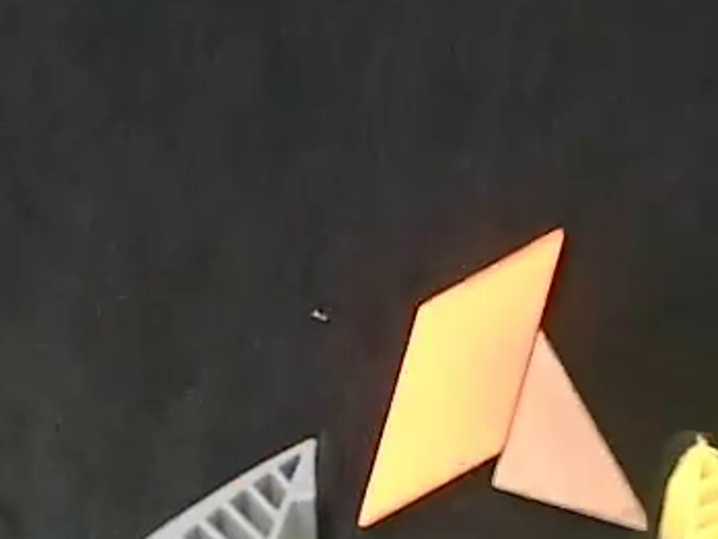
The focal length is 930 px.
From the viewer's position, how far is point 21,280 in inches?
8.06

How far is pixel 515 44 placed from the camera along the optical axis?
207 mm

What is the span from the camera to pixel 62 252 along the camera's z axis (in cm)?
20.5

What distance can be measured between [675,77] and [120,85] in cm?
12.1

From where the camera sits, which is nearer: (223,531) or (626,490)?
(223,531)

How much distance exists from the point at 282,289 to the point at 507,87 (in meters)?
0.07

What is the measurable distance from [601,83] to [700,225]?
37mm

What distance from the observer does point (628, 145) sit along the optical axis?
0.666 feet

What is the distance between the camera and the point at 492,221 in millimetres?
202

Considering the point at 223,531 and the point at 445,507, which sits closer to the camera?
the point at 223,531

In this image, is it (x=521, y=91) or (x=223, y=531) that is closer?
(x=223, y=531)

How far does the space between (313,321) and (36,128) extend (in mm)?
74

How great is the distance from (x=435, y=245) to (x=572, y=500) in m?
0.06

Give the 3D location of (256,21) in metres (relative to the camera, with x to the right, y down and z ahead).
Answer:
(-0.023, -0.054, 0.210)

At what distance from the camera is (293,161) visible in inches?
8.09

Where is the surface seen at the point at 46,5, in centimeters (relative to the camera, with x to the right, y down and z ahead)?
(-6.9, -5.8, 21.2)

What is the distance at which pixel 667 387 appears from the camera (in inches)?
7.72

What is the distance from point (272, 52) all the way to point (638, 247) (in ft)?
0.30

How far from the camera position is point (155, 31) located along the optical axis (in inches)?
8.29

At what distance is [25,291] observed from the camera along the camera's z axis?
0.670 feet

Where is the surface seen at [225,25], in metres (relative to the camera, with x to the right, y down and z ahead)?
(-0.029, -0.053, 0.210)
